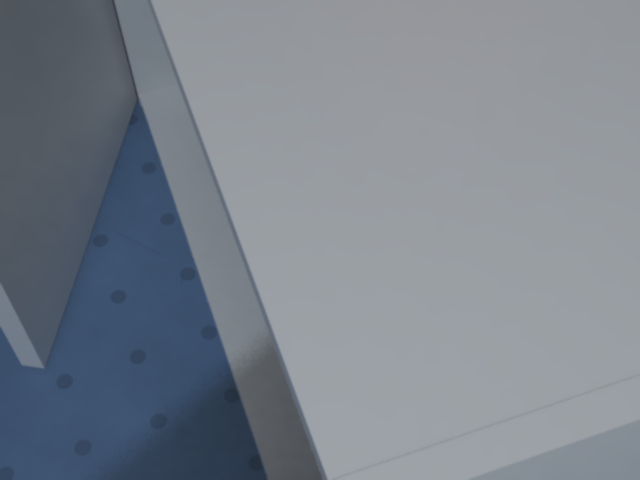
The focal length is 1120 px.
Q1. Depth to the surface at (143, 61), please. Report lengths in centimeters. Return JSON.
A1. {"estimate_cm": 73.7}

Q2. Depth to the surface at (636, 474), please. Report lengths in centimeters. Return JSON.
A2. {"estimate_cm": 35.7}

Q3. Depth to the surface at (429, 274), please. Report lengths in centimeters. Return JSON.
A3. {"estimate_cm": 34.4}

